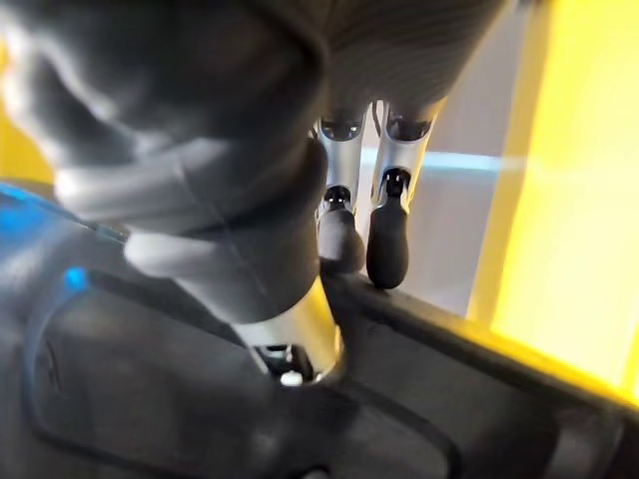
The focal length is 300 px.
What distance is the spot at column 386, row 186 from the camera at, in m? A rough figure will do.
Depth: 0.11 m.

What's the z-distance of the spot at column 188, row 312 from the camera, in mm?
It's roughly 96 mm from the lens.

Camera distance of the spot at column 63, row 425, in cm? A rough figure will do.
The spot at column 63, row 425 sits about 10 cm away.

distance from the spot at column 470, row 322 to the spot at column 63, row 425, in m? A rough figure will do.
About 0.14 m apart.

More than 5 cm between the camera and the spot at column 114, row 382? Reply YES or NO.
YES

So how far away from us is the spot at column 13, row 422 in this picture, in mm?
It's about 94 mm away.

